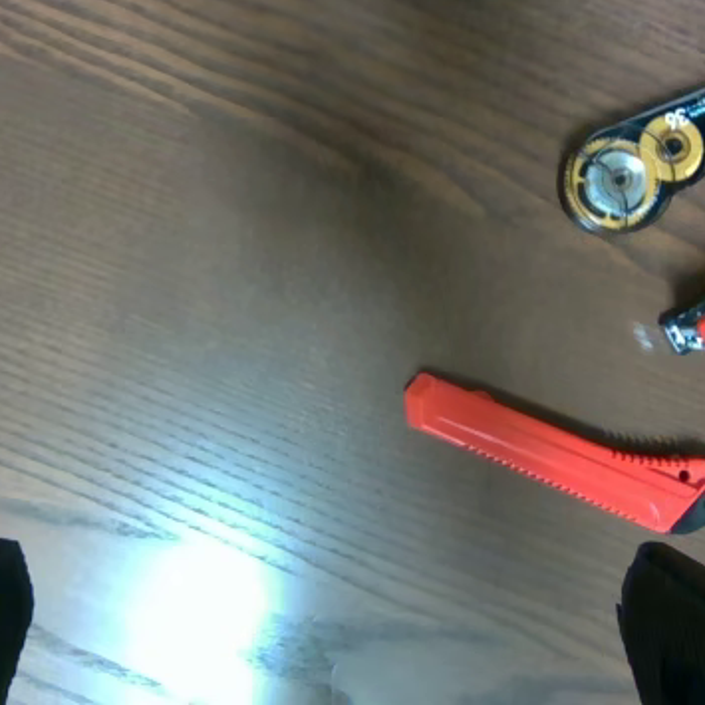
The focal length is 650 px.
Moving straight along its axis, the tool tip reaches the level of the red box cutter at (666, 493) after 15.4 centimetres.
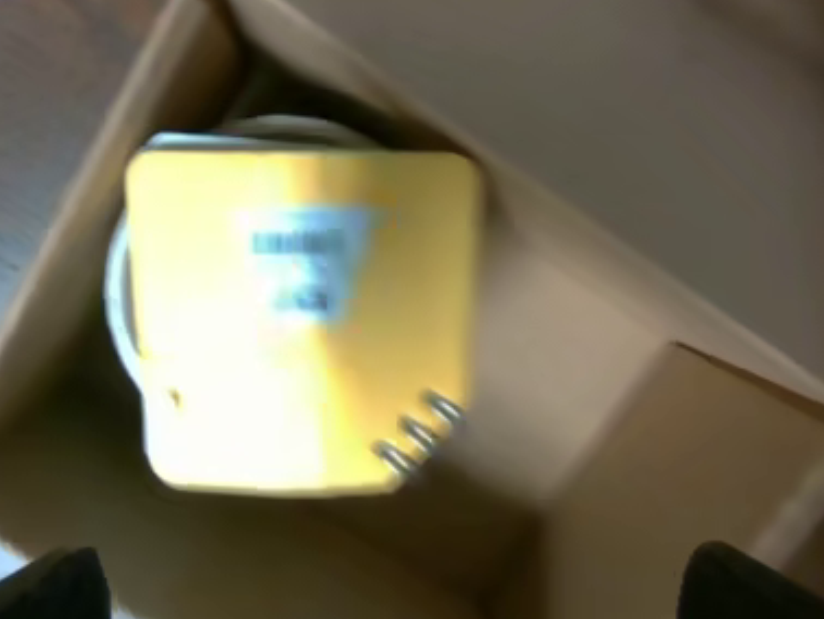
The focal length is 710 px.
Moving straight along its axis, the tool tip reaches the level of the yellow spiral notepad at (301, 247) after 8.1 centimetres.
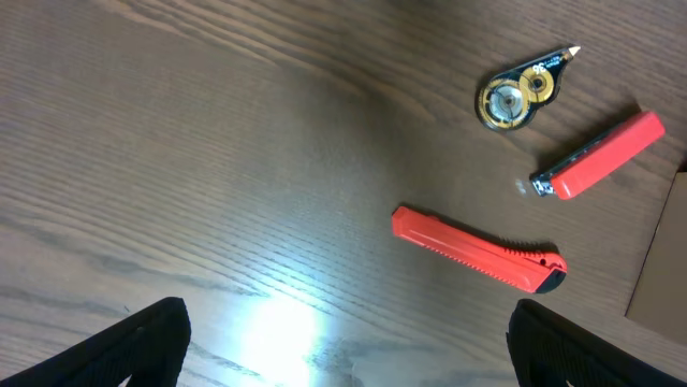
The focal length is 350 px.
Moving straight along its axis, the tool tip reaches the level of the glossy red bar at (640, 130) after 18.6 centimetres.
